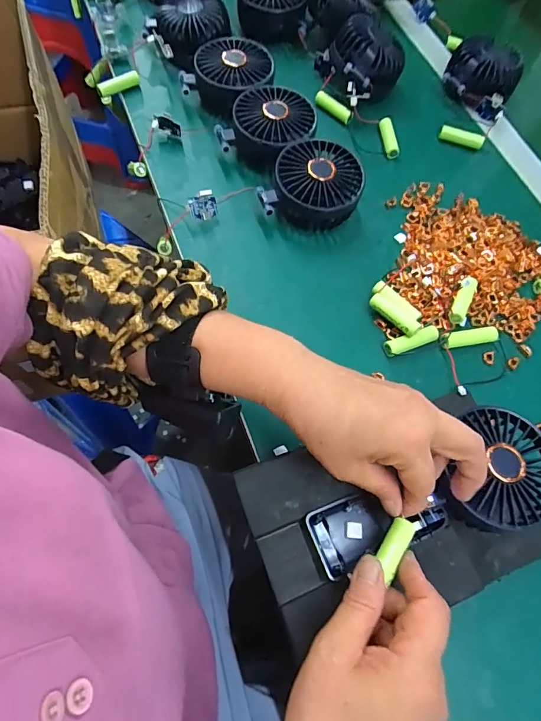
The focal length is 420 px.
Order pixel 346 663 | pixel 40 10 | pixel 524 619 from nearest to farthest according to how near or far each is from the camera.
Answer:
pixel 346 663 < pixel 524 619 < pixel 40 10

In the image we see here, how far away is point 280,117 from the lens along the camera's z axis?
0.422 meters

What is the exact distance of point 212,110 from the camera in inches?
18.46

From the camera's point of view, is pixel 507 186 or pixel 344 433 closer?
pixel 344 433

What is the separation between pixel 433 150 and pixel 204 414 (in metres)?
0.417

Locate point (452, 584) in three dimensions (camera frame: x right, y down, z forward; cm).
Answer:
(12.2, 15.0, 27.9)

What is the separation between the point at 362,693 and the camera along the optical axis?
0.660 ft

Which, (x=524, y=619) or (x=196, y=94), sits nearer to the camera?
(x=524, y=619)

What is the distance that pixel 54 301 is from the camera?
0.813 ft

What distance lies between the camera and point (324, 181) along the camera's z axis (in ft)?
1.308

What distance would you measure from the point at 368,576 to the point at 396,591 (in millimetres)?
29

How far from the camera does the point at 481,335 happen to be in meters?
0.383

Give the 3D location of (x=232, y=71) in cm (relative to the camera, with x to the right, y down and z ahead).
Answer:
(-4.1, -31.5, 45.3)

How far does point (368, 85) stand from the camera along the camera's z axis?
1.532 feet

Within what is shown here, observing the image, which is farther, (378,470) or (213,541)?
(213,541)

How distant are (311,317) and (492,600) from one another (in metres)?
0.264

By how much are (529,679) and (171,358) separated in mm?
328

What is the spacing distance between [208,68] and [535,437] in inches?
18.96

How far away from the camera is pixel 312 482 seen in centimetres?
30.1

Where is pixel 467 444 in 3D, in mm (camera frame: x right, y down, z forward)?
(116, 50, 246)

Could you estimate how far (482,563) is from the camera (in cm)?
30.8

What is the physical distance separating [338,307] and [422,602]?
248 mm

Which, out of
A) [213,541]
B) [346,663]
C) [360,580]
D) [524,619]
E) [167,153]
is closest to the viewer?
[346,663]
